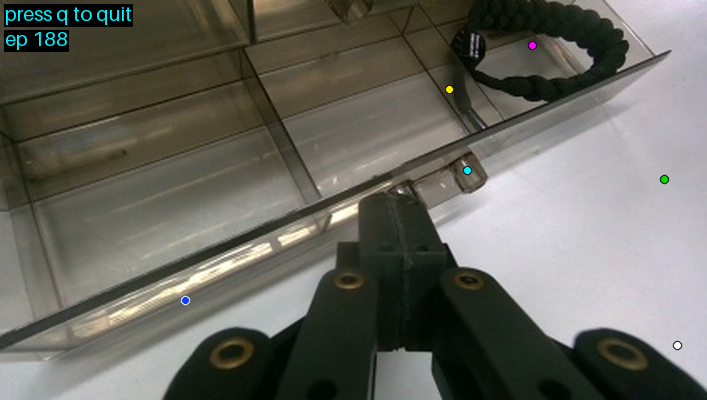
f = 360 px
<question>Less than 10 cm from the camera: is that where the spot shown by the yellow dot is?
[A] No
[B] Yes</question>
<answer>[A]</answer>
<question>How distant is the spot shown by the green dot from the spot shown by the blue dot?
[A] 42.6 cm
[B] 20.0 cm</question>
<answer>[B]</answer>
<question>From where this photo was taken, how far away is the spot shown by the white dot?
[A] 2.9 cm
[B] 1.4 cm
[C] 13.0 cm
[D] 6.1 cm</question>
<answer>[C]</answer>
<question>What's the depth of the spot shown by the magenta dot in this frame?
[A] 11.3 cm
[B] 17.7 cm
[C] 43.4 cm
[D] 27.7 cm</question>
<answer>[B]</answer>
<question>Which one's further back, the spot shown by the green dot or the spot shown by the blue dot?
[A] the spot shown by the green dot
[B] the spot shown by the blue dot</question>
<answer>[A]</answer>
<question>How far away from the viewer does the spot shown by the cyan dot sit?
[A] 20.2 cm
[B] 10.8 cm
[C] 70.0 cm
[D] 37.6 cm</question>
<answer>[B]</answer>
